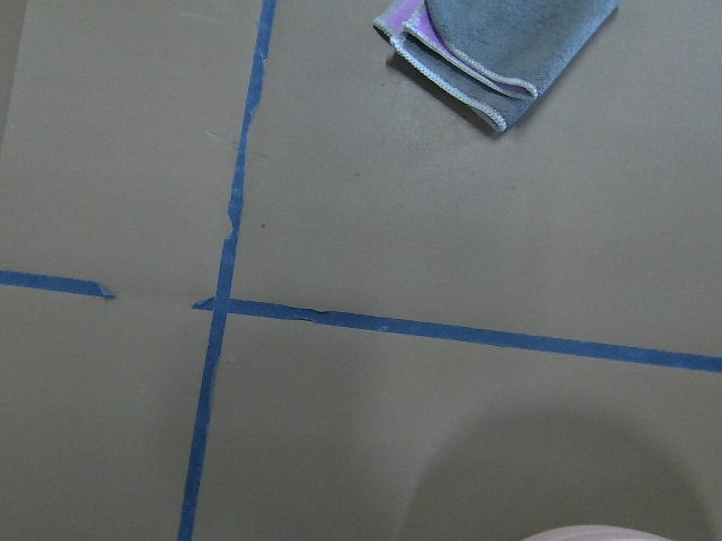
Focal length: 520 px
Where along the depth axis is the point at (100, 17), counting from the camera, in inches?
Maybe 14.9 inches.
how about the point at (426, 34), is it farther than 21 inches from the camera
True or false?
false
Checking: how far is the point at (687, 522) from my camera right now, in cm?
The depth is 33.6 centimetres.
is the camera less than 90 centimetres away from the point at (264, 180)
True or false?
true
